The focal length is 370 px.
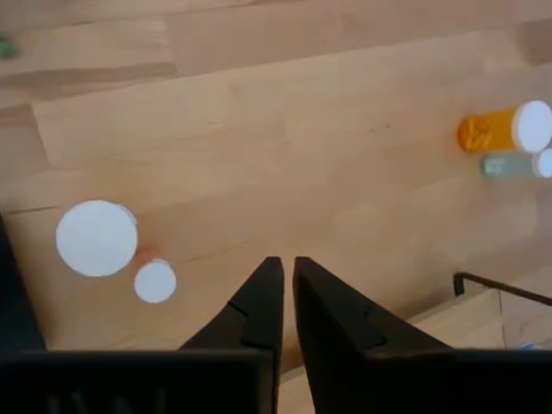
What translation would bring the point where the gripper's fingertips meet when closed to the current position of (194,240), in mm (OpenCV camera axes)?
(-70, 8, 194)

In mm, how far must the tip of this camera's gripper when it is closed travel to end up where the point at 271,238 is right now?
221

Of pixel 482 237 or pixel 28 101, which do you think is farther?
pixel 482 237

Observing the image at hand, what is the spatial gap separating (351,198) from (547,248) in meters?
0.287

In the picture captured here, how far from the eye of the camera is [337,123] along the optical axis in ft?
1.129

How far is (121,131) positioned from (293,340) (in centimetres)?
23.8

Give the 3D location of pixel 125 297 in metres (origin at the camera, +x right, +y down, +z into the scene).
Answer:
(-0.120, 0.072, 0.287)

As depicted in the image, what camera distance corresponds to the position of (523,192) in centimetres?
44.5

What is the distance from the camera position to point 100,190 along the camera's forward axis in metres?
0.272

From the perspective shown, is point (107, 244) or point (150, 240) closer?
point (107, 244)

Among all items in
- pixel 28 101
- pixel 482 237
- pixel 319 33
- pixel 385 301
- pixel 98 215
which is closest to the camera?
pixel 98 215

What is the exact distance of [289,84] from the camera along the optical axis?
1.058 ft

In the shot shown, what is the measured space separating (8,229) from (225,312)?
25.6cm

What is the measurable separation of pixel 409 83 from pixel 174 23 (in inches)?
8.93

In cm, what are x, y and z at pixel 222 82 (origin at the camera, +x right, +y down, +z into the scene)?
(-4.4, -10.1, 30.0)

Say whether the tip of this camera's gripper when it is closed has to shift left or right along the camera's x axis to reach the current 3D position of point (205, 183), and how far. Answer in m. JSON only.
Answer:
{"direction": "left", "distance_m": 0.061}

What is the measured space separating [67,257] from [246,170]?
0.157 meters

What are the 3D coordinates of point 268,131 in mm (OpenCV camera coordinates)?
(-7, -64, 320)

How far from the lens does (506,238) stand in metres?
0.443

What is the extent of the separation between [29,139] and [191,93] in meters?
0.123

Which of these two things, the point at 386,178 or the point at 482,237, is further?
the point at 482,237

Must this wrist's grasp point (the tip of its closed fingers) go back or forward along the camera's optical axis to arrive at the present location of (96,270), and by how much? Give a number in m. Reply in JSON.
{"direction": "forward", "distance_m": 0.102}

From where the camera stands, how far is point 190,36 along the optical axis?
0.287 meters

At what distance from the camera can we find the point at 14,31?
241mm

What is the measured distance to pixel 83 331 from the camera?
277 mm

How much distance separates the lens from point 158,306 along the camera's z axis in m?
0.297

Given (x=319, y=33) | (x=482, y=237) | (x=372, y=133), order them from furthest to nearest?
(x=482, y=237) > (x=372, y=133) > (x=319, y=33)
